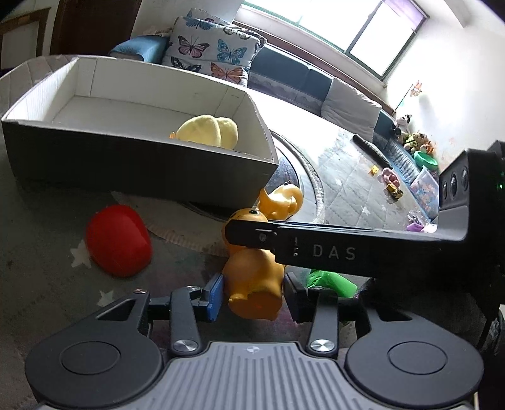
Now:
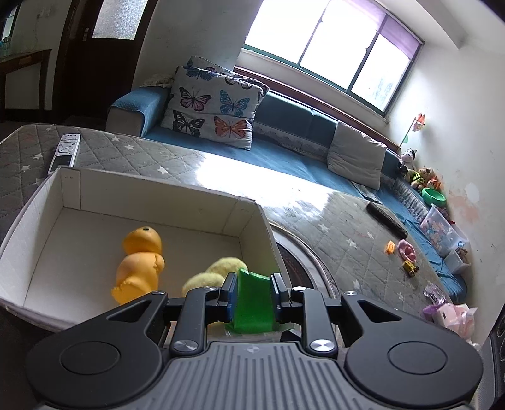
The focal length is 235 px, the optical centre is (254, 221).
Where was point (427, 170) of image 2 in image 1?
[420, 135]
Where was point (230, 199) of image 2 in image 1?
[222, 85]
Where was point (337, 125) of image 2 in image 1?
[332, 80]
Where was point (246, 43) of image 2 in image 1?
[247, 0]
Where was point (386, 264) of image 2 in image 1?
[369, 180]
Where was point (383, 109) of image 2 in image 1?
[381, 73]
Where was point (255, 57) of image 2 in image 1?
[254, 13]
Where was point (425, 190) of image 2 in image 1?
[417, 153]
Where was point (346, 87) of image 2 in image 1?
[344, 49]
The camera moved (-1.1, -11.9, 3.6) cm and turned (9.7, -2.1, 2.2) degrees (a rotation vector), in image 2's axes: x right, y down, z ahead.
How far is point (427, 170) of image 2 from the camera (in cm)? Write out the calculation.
Same point in image 1: (420, 135)
Lens distortion: too large to triangulate
Estimated depth ≈ 188.6 cm
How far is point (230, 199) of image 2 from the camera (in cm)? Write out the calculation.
Same point in image 1: (222, 85)
Lens distortion: too large to triangulate
Estimated depth ≈ 30.4 cm
